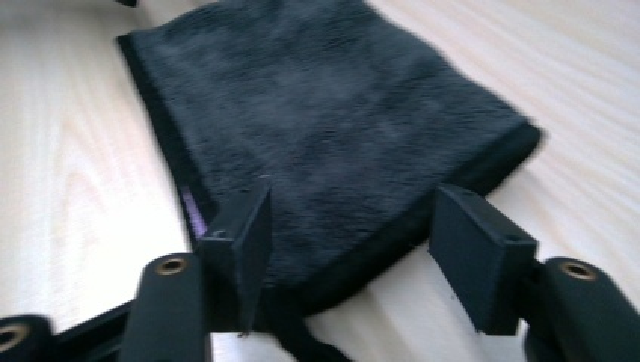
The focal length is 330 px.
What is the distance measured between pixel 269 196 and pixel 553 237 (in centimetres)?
13.1

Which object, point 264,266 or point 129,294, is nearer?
point 264,266

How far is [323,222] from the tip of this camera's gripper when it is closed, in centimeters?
2.1

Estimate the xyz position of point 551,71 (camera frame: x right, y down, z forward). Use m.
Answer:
(0.154, -0.072, 0.215)

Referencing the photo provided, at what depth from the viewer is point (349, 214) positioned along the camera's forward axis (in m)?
0.130

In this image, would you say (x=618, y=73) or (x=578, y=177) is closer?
(x=578, y=177)

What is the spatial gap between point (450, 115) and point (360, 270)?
0.266ft

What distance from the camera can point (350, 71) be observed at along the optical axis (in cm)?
17.6

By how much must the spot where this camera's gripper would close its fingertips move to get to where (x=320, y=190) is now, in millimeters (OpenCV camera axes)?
(-8, -2, 25)

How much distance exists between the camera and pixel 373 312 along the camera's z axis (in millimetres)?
127

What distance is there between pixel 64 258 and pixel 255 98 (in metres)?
0.113

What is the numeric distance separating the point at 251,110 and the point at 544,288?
142 millimetres

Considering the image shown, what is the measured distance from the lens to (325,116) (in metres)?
0.161

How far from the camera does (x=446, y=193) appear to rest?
3.52 inches

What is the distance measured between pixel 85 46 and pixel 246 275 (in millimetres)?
251

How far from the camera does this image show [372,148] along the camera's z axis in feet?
0.481

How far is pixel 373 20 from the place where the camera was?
0.188m

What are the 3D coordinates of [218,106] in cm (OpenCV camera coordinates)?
(-5.3, -3.9, 17.0)

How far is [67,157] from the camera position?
0.172 m

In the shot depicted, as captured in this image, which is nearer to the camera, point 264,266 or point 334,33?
point 264,266

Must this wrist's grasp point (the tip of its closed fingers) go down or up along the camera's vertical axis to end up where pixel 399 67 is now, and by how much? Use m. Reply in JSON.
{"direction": "up", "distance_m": 0.065}

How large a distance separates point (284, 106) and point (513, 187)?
0.121 meters

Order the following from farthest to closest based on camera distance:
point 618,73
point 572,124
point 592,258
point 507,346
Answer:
point 618,73 → point 572,124 → point 592,258 → point 507,346

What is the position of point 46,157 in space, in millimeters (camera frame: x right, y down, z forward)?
(-145, -12, 172)

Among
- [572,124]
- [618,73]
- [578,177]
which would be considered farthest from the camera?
[618,73]

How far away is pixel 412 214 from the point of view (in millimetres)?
129

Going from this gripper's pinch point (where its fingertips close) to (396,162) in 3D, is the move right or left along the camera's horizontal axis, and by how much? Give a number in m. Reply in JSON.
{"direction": "right", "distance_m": 0.024}
